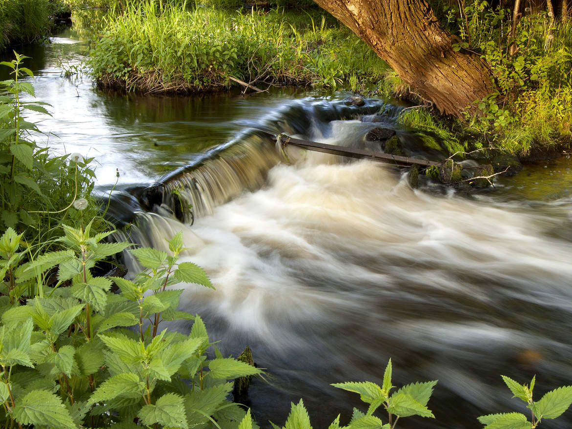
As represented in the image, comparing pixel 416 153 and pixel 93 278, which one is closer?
pixel 93 278

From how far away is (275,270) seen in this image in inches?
174

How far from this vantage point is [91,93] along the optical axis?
911cm

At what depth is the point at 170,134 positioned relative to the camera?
6.77 meters

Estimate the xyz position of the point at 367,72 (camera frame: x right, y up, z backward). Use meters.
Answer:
(1.59, 2.76, -10.32)

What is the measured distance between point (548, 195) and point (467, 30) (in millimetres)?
2826

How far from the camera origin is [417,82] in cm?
769

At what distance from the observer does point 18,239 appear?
80.1 inches

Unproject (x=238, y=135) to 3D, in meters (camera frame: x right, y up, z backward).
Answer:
(-0.59, 0.99, -6.70)

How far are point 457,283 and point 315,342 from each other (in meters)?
1.47

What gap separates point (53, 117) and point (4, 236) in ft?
19.2

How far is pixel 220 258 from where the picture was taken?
14.8ft

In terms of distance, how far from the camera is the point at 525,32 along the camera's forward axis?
736 cm

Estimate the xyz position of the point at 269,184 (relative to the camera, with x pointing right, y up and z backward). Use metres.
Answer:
(-0.19, 0.35, -6.33)

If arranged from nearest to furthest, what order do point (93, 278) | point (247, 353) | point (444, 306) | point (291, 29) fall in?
1. point (93, 278)
2. point (247, 353)
3. point (444, 306)
4. point (291, 29)

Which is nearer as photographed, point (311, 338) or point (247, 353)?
point (247, 353)

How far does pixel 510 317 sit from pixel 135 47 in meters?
7.50

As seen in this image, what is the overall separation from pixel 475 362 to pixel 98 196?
313 centimetres

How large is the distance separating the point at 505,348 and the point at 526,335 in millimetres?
232

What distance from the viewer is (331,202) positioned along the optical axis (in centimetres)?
590

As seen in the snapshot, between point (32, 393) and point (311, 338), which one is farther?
point (311, 338)

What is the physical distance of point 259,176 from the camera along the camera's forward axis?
6.29 m

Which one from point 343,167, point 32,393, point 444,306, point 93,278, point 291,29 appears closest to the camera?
point 32,393
